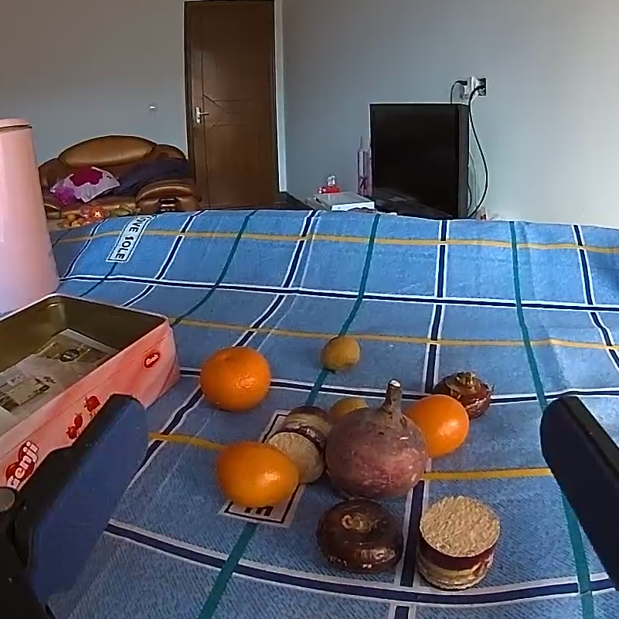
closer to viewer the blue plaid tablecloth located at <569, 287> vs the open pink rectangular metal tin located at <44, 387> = open pink rectangular metal tin
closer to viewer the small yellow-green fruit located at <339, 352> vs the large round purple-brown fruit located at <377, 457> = large round purple-brown fruit
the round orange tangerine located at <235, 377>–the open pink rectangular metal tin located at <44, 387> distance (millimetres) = 163
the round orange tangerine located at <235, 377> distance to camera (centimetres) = 28.7
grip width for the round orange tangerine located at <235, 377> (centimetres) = 4.7
